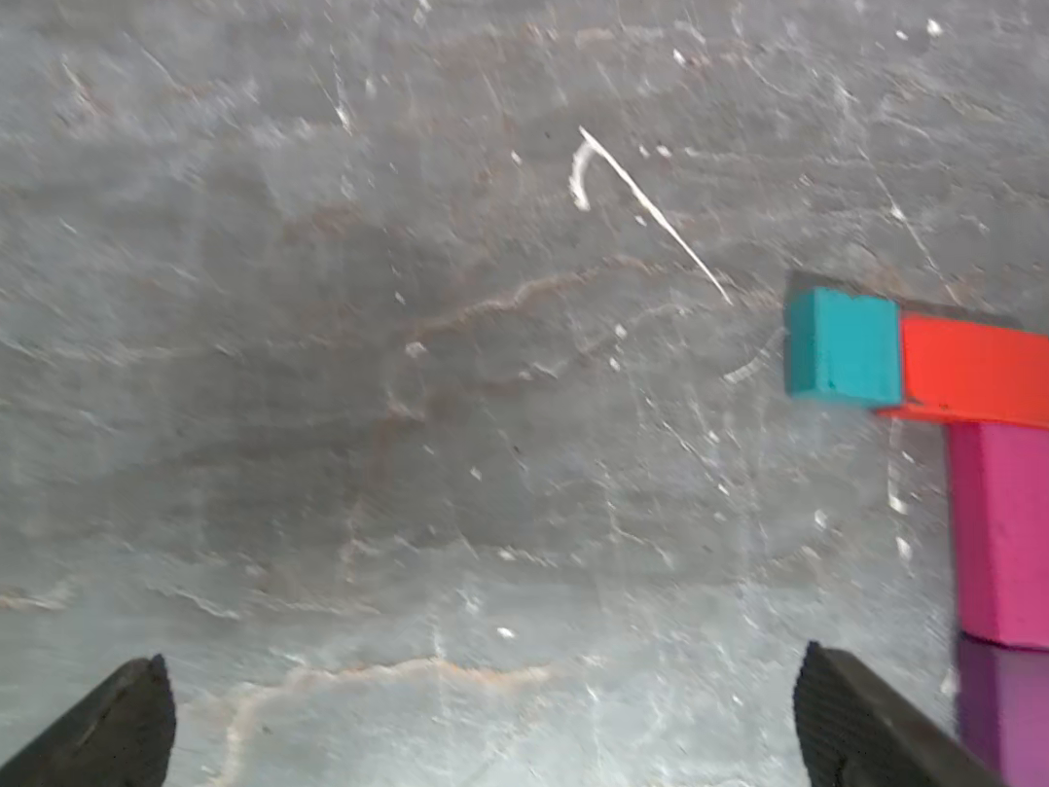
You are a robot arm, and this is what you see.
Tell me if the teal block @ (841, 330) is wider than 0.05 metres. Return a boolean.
false
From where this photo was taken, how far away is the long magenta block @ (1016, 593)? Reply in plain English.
The depth is 0.194 metres.
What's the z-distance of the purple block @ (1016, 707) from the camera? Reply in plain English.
It's roughly 0.189 metres from the lens.
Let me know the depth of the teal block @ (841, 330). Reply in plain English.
It's roughly 0.199 metres from the lens.
